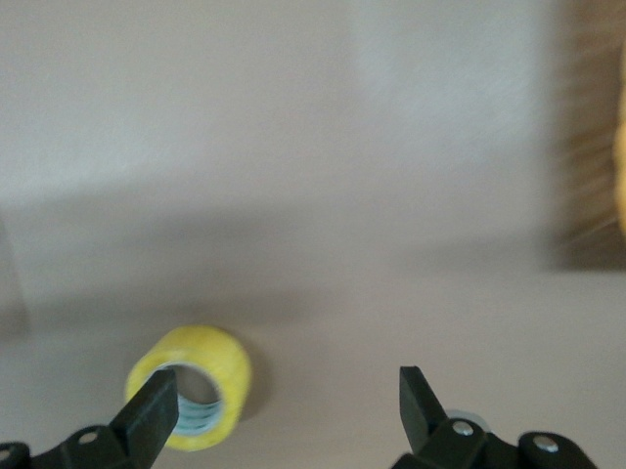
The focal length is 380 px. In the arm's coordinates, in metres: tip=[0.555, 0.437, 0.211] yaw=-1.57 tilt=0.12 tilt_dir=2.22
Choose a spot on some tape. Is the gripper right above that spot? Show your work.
Tape: at (205, 349)
Where the gripper would land: (322, 258)
Offset right in the image ≈ -0.102 m
Offset up in the image ≈ -0.073 m
Image right, in the arm's axes = (cos(yaw), sin(yaw)) = (cos(-1.57), sin(-1.57)) = (0.001, -1.000)
Image up, in the arm's axes = (-sin(yaw), cos(yaw)) = (1.000, 0.001)
Move = offset right × image right + offset up × image up = -0.102 × (0.001, -1.000) + (-0.073) × (1.000, 0.001) = (-0.073, 0.102) m
Target = tip + move = (0.555, 0.437) + (-0.073, 0.102) = (0.482, 0.539) m
Length of the move = √((-0.073)² + 0.102²) = 0.125 m
Lined up (within 0.02 m)? 0.125 ≥ 0.02, so no
